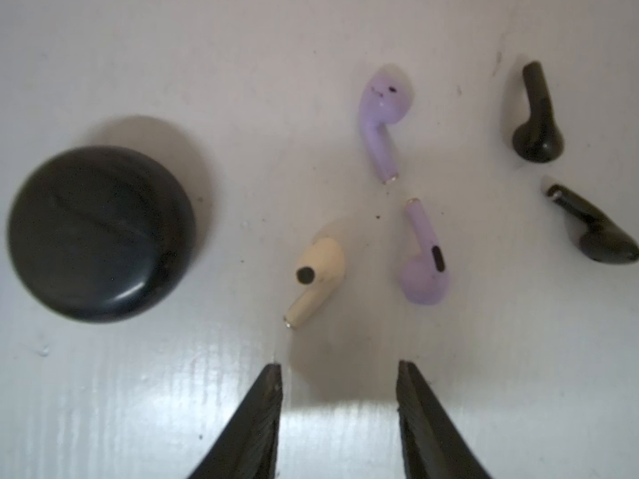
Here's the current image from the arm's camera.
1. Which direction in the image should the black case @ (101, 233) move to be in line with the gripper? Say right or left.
right
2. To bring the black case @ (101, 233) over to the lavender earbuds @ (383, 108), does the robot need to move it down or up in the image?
up
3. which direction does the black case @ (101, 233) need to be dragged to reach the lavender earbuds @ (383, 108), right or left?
right
